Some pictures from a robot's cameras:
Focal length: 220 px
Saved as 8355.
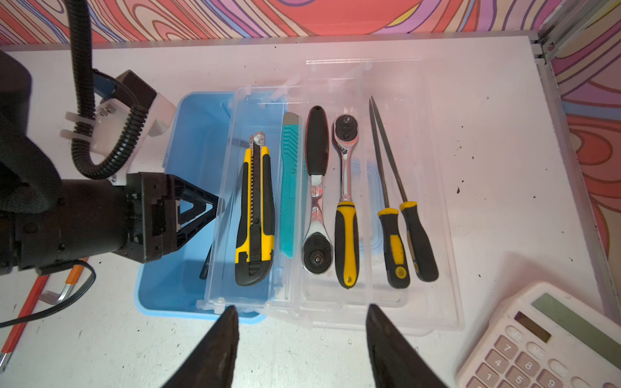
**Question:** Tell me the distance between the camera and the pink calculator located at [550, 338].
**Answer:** 22 centimetres

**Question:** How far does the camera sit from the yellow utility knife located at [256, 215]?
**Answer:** 23 centimetres

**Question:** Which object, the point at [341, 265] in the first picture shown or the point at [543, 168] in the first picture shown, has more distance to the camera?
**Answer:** The point at [543, 168] in the first picture shown

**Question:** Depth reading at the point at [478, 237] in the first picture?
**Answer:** 28 centimetres

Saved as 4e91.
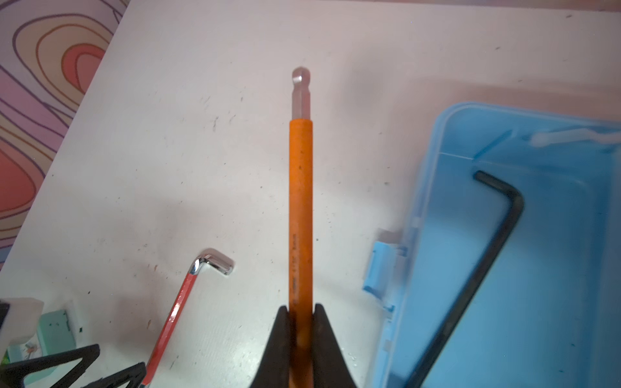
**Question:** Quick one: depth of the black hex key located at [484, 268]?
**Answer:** 19 centimetres

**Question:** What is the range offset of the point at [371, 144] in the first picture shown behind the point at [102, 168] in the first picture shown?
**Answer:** 6 centimetres

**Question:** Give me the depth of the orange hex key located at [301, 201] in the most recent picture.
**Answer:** 9 centimetres

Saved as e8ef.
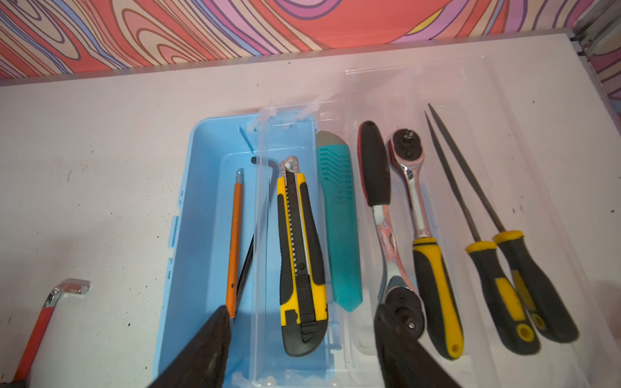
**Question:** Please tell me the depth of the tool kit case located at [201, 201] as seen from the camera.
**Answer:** 28 centimetres

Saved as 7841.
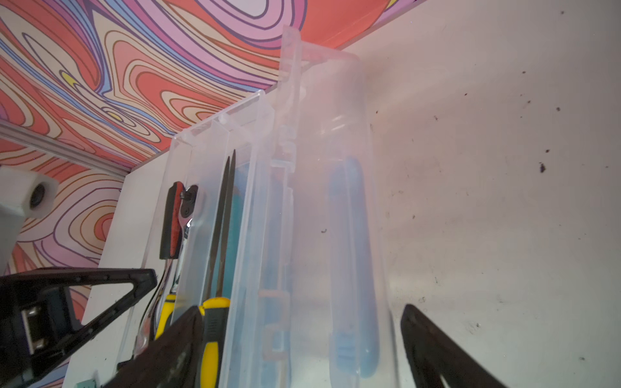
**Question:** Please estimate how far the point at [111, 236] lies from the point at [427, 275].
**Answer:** 84 centimetres

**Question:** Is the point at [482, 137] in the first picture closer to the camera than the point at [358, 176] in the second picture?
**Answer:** No

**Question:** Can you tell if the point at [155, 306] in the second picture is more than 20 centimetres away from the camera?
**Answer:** Yes

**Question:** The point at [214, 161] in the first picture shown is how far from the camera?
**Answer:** 36 centimetres

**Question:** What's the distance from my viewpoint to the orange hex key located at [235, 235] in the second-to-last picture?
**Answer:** 28 centimetres

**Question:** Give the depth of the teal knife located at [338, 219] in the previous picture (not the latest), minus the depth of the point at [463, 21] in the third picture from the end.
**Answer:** -6 centimetres

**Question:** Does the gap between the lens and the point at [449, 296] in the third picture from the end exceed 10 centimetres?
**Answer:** Yes

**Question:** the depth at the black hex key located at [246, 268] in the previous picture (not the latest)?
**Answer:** 27 centimetres

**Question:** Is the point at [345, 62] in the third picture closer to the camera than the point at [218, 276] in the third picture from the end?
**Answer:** No

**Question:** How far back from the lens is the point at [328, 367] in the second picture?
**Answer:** 6 centimetres

